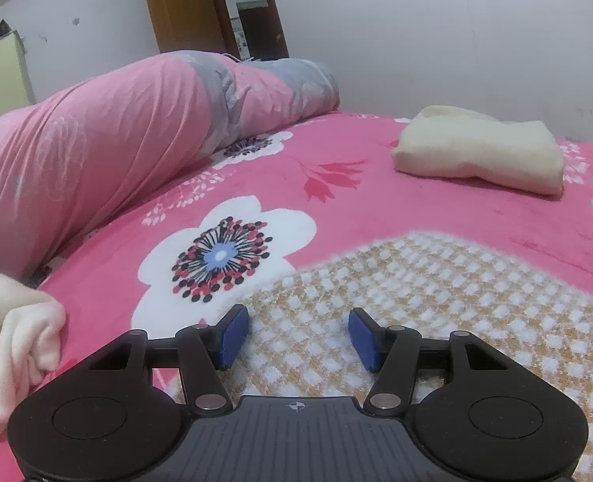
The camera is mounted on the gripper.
What's the camera depth reading for the folded cream garment near 479,151? A rough figure will do.
Answer: approx. 13 inches
Say how far the folded cream garment near 479,151 is from the pink floral bedspread near 376,208. A rough figure will do.
Answer: approx. 7 inches
Now find how far the surface at 371,219 is from the surface at 442,156. A rough figure will do.
Answer: approx. 6 inches
